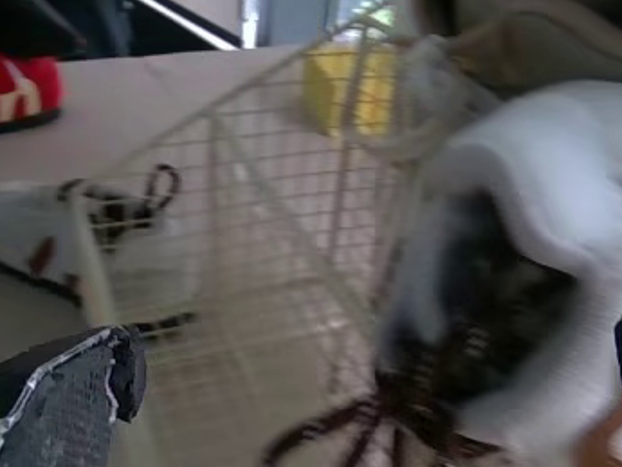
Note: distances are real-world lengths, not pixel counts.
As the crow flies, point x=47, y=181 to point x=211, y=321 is 201 millimeters.
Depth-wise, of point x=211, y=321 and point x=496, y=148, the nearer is point x=496, y=148.
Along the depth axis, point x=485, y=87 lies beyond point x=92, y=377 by 117 millimeters.
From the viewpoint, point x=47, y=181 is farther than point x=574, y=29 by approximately 339 millimeters.
